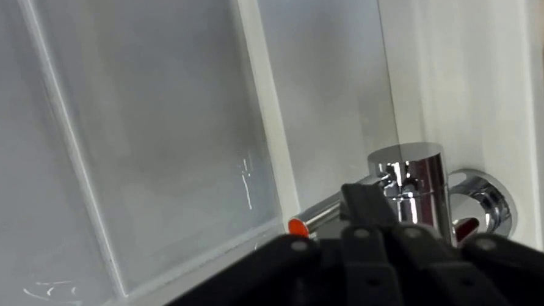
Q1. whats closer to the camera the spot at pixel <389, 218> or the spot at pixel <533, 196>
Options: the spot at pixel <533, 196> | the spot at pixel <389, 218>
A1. the spot at pixel <389, 218>

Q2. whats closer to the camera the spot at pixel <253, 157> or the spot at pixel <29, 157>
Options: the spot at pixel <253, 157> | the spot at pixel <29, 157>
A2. the spot at pixel <29, 157>

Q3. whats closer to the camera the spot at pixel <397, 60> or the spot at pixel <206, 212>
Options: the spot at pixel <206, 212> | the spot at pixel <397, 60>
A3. the spot at pixel <206, 212>

